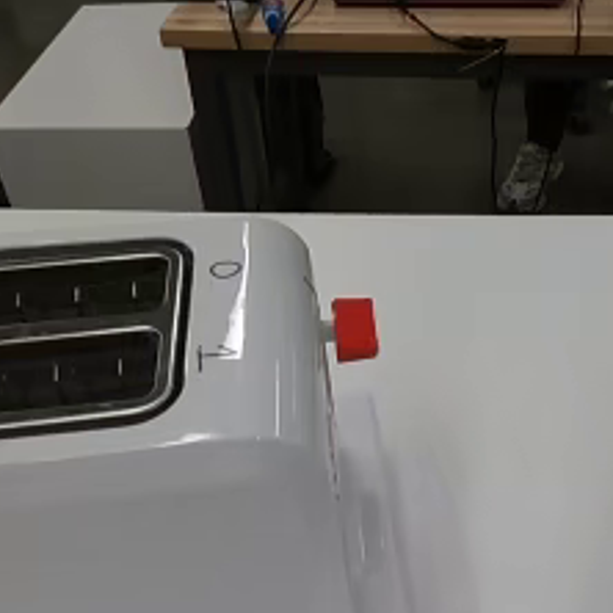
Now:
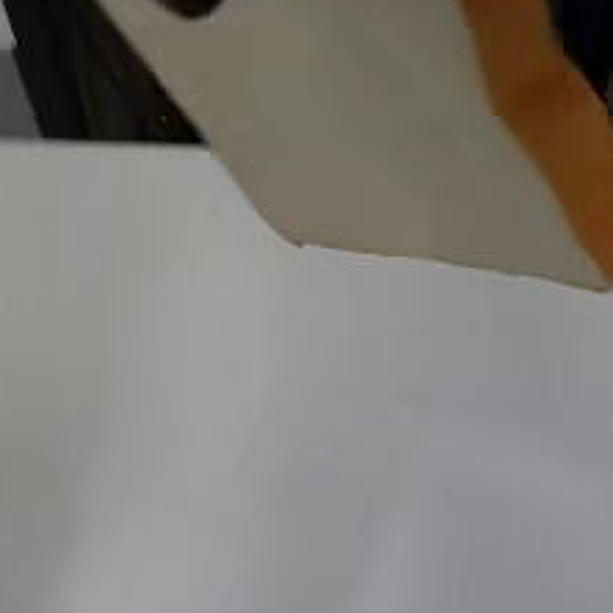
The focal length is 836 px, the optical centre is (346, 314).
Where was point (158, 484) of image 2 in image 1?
[524, 463]
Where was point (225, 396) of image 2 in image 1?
[552, 400]
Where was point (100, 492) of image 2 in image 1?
[482, 469]
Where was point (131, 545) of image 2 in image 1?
[520, 505]
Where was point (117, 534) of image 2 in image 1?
[506, 498]
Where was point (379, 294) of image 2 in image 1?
out of view
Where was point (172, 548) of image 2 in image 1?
[552, 507]
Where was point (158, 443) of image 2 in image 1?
[513, 434]
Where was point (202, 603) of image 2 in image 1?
[589, 545]
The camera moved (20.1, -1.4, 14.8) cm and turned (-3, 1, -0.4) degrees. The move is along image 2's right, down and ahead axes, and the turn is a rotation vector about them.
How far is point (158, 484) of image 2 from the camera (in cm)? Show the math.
Same point in image 1: (524, 463)
Lens distortion: small
Corrected for the turn = (524, 463) rotated by (3, -1, 0.4) degrees = (507, 419)
Parallax in x = 507 − 158 = 349 px
Pixels from centre = 507 − 346 = 161 px
Depth = (focal length × move right − pixels from centre × move ahead) ÷ parallax = (836 × 20.1 − 161 × 14.8) ÷ 349 = (16803.6 − 2382.8) ÷ 349 = 14420.8 ÷ 349 = 41.3 cm
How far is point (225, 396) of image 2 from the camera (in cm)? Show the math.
Same point in image 1: (552, 400)
Lens distortion: small
Corrected for the turn = (552, 400) rotated by (3, -1, 0.4) degrees = (535, 357)
Parallax in x = 535 − 225 = 310 px
Pixels from centre = 535 − 346 = 189 px
Depth = (focal length × move right − pixels from centre × move ahead) ÷ parallax = (836 × 20.1 − 189 × 14.8) ÷ 310 = (16803.6 − 2797.2) ÷ 310 = 14006.4 ÷ 310 = 45.2 cm
